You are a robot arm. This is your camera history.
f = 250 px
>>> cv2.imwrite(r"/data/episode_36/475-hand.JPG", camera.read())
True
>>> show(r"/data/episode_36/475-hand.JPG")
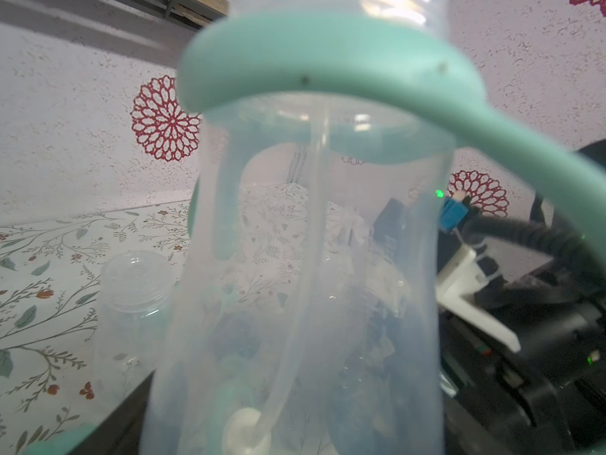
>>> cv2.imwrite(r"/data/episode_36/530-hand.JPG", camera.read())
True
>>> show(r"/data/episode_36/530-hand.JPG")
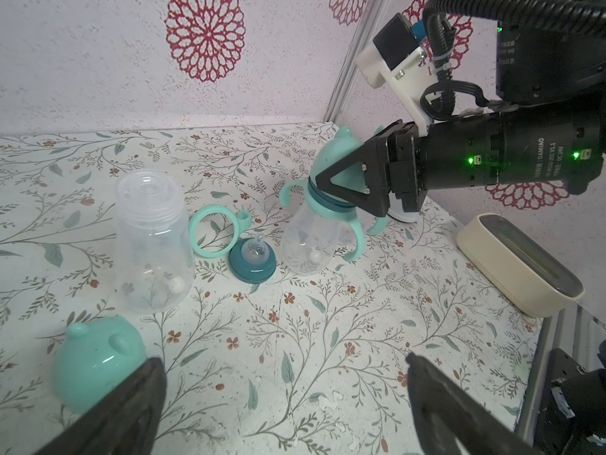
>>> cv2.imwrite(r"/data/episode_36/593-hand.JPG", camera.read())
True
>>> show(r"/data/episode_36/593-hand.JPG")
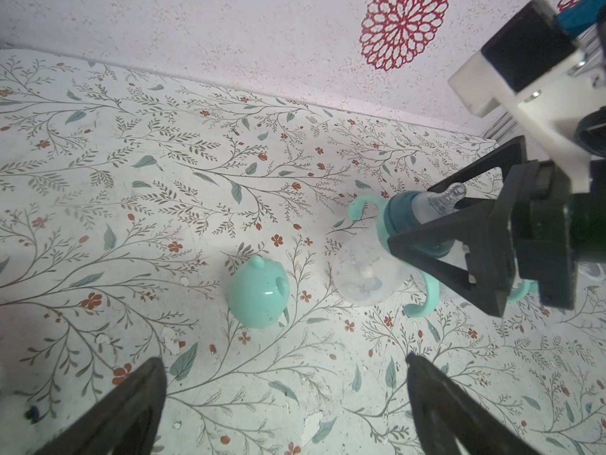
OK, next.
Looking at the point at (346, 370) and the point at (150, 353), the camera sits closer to the point at (150, 353).
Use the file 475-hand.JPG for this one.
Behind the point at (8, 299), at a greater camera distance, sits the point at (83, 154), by 16.2 cm.
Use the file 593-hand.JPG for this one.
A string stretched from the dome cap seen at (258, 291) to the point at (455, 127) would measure 75.4 cm.
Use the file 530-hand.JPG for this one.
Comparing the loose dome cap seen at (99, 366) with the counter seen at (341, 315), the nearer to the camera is the loose dome cap.
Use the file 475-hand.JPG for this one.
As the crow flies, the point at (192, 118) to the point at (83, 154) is 22.7 cm.
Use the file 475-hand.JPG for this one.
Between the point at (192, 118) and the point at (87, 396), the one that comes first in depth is the point at (87, 396).
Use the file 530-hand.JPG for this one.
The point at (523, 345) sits 43.6 cm from the camera.
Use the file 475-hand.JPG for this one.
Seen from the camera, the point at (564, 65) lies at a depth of 49.9 cm.
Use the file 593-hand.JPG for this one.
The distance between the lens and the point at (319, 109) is 53.8 cm.
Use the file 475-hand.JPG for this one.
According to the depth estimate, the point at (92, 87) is 42.3 cm from the camera.
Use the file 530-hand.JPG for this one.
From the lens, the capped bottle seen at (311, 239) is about 33.7 cm away.
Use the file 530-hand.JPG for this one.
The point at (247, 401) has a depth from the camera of 25.1 cm.
